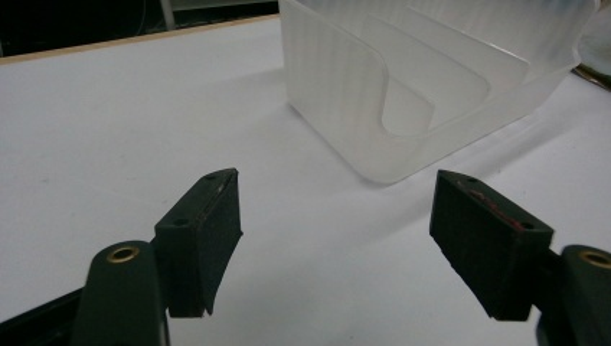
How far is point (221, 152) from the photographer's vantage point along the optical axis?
233 millimetres

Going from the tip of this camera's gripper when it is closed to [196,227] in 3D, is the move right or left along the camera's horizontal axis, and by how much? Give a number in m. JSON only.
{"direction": "left", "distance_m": 0.034}

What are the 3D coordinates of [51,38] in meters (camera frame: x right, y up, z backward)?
(-1.122, 0.595, -1.368)

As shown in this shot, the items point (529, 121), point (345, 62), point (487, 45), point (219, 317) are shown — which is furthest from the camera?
point (529, 121)

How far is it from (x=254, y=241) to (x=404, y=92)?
13.4 cm

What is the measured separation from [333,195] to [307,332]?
0.289 feet

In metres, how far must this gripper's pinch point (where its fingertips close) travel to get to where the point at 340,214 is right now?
0.090

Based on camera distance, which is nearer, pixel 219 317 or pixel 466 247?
pixel 466 247

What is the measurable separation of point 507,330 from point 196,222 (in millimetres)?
169

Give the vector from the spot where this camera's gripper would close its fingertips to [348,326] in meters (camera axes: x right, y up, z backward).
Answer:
(0.011, -0.068, -0.041)

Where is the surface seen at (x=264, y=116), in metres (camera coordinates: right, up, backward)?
(-0.035, 0.049, -0.266)

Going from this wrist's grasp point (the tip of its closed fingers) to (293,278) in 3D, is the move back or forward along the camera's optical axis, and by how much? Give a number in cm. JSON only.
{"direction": "forward", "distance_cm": 5.6}

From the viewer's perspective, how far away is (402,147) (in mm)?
187

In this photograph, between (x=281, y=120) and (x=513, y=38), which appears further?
(x=513, y=38)

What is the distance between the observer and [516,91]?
0.219m

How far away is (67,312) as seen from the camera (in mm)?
60

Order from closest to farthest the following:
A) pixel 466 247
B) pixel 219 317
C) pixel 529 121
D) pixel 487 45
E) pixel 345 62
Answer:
1. pixel 466 247
2. pixel 219 317
3. pixel 345 62
4. pixel 487 45
5. pixel 529 121

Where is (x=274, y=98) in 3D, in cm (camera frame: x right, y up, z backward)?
(-2.8, 6.8, -28.4)

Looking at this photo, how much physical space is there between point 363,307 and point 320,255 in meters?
0.036

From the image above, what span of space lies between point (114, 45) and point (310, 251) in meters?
0.317

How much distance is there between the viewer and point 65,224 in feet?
0.602

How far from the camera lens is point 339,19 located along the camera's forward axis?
0.259m

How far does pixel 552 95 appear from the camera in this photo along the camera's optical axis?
0.320 metres

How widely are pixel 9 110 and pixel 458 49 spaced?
368 millimetres

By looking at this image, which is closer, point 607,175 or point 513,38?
point 607,175

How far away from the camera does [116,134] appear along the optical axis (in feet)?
0.784

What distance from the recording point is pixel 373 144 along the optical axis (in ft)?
0.642
